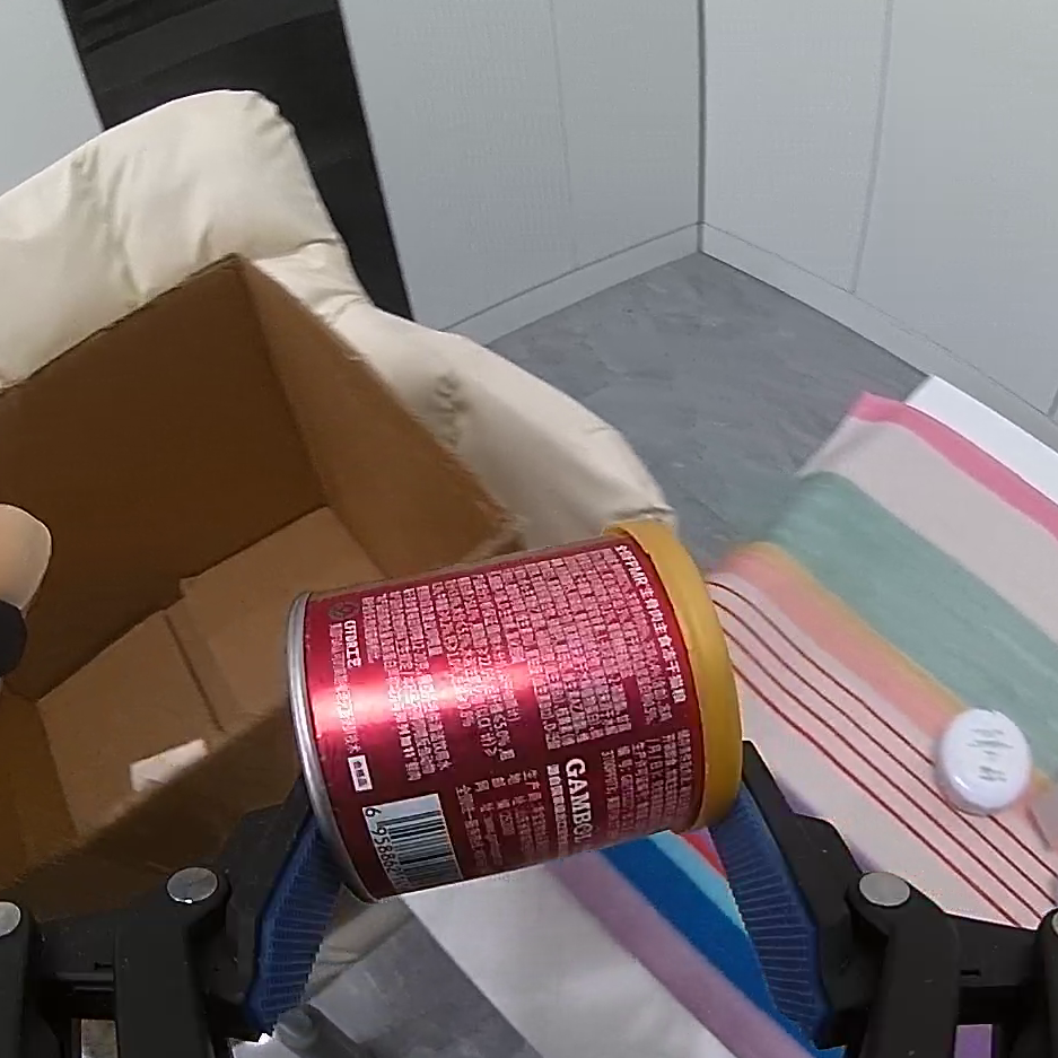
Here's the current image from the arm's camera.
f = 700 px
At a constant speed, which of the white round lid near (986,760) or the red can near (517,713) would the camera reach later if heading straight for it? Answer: the white round lid
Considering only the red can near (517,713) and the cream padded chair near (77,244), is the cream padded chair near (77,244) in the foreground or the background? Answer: the background
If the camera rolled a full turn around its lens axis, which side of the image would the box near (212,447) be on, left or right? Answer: left
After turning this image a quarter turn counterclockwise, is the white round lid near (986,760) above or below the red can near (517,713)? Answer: above
